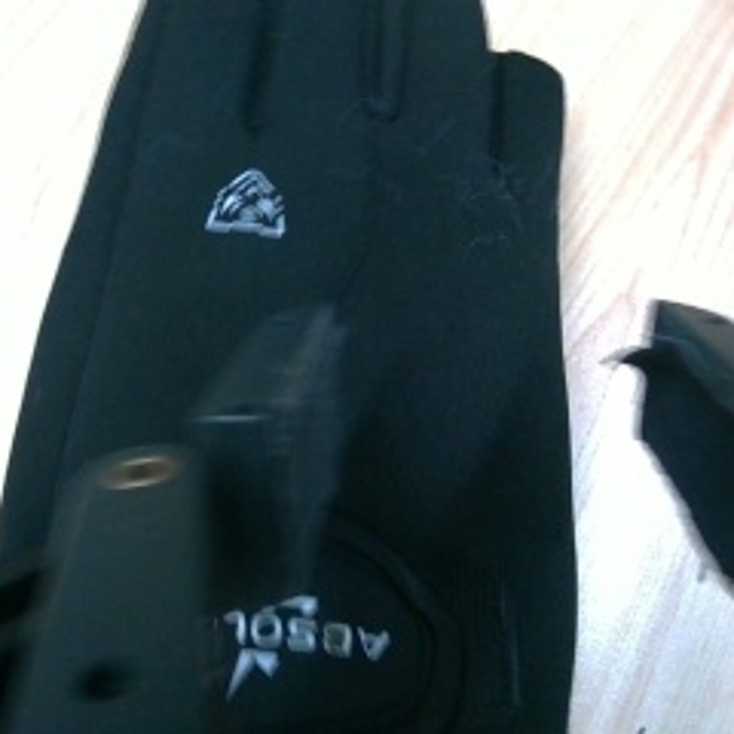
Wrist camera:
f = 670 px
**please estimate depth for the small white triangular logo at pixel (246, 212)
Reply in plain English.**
The small white triangular logo at pixel (246, 212) has a depth from the camera of 6.0 inches.

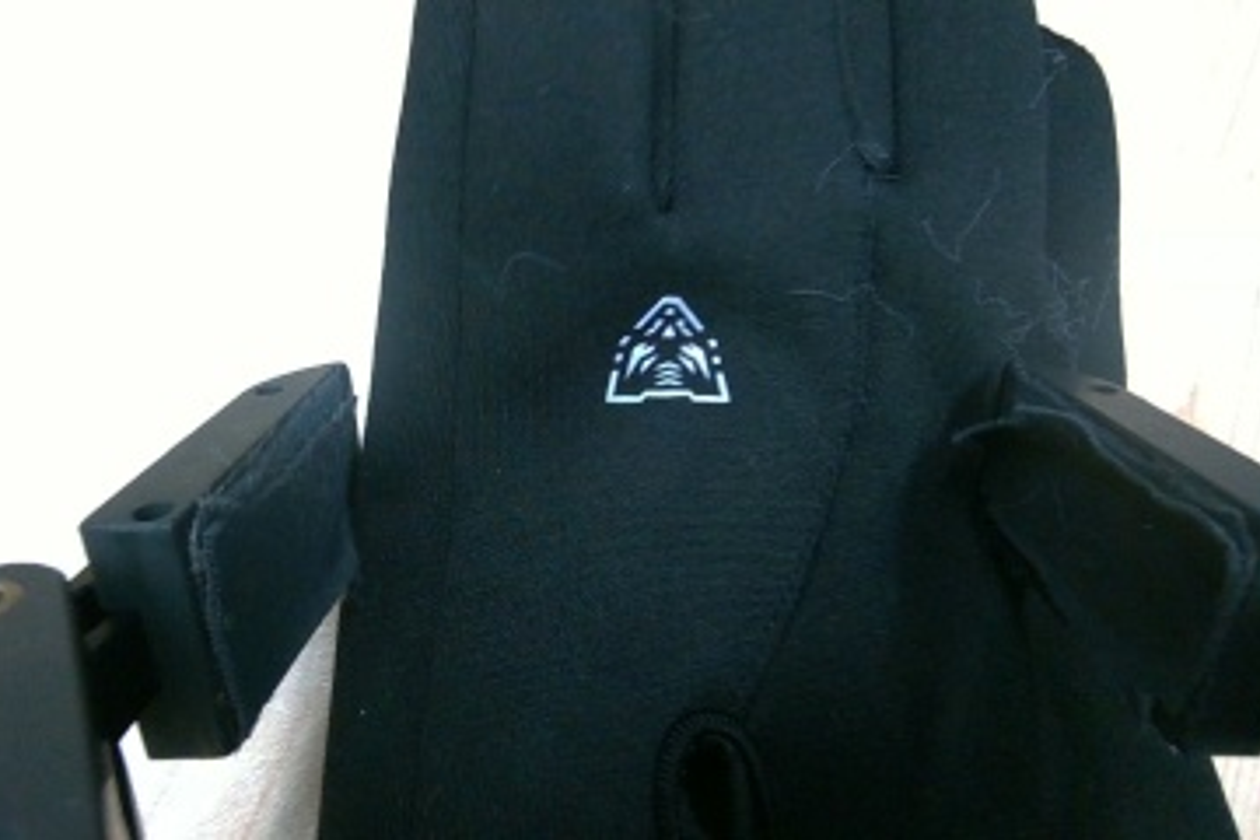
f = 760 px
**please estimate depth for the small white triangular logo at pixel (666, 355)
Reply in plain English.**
The small white triangular logo at pixel (666, 355) has a depth from the camera of 4.0 inches.

